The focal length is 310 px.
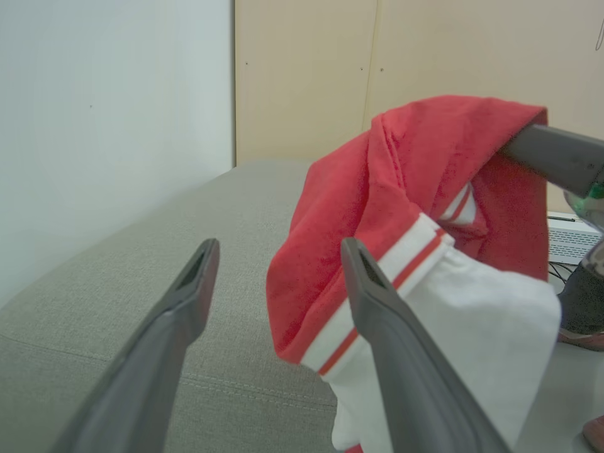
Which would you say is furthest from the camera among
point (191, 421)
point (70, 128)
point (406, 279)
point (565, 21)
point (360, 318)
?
point (565, 21)

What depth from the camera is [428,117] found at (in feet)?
0.60

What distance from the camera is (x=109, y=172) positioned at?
2.086ft

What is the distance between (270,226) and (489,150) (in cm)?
41.4

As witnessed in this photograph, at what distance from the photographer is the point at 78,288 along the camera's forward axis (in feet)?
1.17

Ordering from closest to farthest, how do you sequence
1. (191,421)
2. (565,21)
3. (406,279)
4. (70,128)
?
(406,279), (191,421), (70,128), (565,21)

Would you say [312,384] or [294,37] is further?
[294,37]

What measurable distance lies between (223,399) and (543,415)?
0.76 metres

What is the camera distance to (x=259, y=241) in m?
0.50

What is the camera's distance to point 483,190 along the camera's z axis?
7.05 inches

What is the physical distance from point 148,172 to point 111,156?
0.405 ft

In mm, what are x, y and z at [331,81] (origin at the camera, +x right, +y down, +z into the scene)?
(100, -499, 1087)

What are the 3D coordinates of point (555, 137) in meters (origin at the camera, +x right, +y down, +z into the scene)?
(0.125, -0.044, 0.158)

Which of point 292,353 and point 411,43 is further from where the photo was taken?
point 411,43

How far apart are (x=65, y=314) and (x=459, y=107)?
1.371 ft

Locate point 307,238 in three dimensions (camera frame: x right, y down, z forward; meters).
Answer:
(0.003, 0.007, 0.169)

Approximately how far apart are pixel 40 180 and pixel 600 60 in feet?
5.25

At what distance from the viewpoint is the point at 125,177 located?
0.69 m

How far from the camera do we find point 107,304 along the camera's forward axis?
33.8 cm

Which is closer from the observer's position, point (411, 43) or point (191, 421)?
point (191, 421)

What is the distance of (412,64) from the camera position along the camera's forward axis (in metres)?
1.07

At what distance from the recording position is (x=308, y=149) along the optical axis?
1171 millimetres

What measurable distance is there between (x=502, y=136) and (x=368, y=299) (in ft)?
0.43
